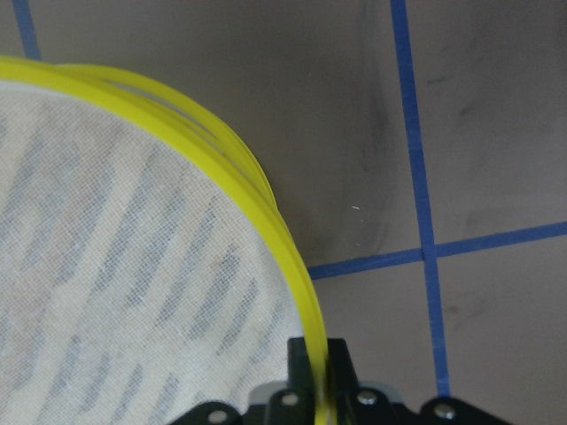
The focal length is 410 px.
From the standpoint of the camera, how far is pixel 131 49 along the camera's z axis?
268 mm

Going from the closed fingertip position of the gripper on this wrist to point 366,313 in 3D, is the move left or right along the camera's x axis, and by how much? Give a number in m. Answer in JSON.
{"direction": "right", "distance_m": 0.046}

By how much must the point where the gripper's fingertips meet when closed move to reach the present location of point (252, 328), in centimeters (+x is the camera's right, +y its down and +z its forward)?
(-2.5, -1.4, 0.0)

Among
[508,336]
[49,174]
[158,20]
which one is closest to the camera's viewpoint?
[49,174]

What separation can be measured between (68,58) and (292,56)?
0.483ft

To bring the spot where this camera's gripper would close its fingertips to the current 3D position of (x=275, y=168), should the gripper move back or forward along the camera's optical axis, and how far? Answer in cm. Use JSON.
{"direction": "forward", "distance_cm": 12.4}

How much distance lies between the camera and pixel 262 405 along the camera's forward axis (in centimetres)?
11.8

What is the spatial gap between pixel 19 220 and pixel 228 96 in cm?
15.6

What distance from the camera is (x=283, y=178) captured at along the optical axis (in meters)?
0.284

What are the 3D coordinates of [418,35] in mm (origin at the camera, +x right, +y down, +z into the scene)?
(86, -116, 272)

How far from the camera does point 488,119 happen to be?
282 millimetres

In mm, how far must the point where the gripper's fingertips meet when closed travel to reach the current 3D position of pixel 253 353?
25

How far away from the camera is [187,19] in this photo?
0.266 metres

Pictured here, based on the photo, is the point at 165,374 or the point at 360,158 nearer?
the point at 165,374

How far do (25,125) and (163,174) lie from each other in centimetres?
5.1

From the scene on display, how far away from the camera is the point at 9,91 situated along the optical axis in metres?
0.141

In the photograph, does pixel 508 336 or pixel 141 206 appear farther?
pixel 508 336

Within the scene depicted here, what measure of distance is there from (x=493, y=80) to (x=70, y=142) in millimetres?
262

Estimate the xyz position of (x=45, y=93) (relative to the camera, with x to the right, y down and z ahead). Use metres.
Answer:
(-0.085, -0.041, 0.143)

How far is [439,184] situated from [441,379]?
5.90 inches

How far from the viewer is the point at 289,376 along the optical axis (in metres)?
0.129

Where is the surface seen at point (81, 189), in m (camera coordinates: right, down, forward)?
(-0.079, -0.008, 0.155)

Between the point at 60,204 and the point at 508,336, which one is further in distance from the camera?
the point at 508,336

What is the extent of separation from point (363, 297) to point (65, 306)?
0.656 ft

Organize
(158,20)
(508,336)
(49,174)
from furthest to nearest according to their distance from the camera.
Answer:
(508,336) → (158,20) → (49,174)

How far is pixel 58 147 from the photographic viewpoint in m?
0.150

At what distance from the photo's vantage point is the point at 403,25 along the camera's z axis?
271 mm
